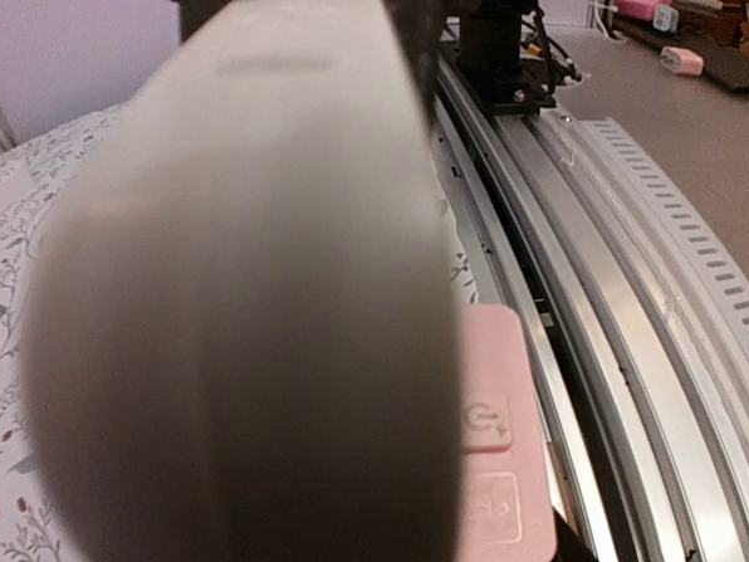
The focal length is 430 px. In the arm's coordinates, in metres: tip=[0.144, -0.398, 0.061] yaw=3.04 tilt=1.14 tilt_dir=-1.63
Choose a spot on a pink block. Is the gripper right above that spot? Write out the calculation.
Pink block: pixel (507, 518)
Spot straight below the gripper: (400, 547)
Gap right in the image ≈ 0.023 m
Gap up in the image ≈ -0.007 m (measured parallel to the ground, though from here the point appears above the landing spot)
Image right, in the arm's axes = (cos(yaw), sin(yaw)) = (cos(3.04), sin(3.04)) = (-0.995, 0.101)
Image up, in the arm's axes = (-sin(yaw), cos(yaw)) = (-0.101, -0.995)
Move = gap right * image right + gap up * image up = 0.023 * (-0.995, 0.101) + (-0.007) * (-0.101, -0.995) = (-0.022, 0.009) m
New position = tip + move = (0.144, -0.398) + (-0.022, 0.009) = (0.122, -0.389) m
Distance to move = sqrt((-0.022)^2 + 0.009^2) = 0.024 m
Lined up (within 0.02 m)? 0.024 >= 0.02, so no
